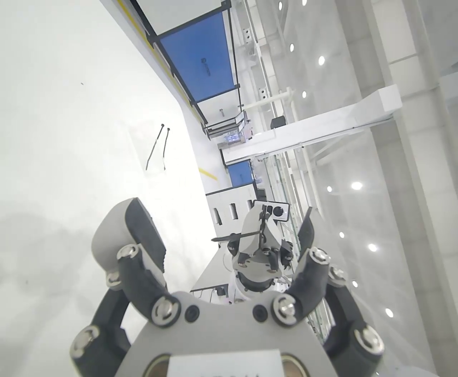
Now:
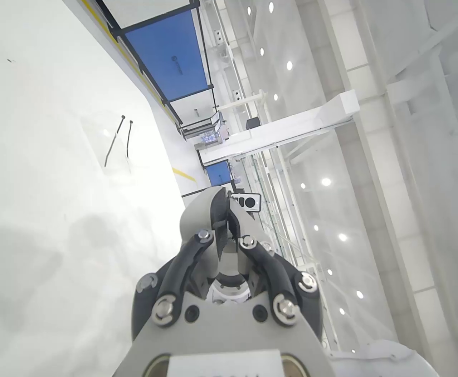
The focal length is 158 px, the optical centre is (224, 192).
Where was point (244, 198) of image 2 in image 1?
[273, 207]
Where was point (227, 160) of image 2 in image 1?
[249, 160]
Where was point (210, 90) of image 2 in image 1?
[236, 89]
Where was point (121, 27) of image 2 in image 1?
[157, 34]
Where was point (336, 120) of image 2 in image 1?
[372, 119]
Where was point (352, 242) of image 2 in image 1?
[383, 254]
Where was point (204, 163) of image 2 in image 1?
[226, 162]
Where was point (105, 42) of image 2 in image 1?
[141, 49]
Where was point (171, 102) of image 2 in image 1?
[198, 103]
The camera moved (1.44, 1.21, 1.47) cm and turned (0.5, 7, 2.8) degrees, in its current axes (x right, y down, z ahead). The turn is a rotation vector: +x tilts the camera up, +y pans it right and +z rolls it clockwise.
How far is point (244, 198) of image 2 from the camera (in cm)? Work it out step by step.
In image 1: (273, 207)
Lens distortion: small
Corrected for the turn = (273, 207) rotated by (-0.5, -7, -2.8) degrees = (253, 206)
Shift in x = 253 - 244 = 9 px, too small to triangulate
Estimated depth ≈ 26.2 cm
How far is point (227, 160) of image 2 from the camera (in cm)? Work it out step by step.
In image 1: (249, 160)
Lens distortion: small
Corrected for the turn = (249, 160) rotated by (-0.5, -7, -2.8) degrees = (228, 161)
Shift in x = 228 - 227 = 1 px, too small to triangulate
Estimated depth ≈ 386.3 cm
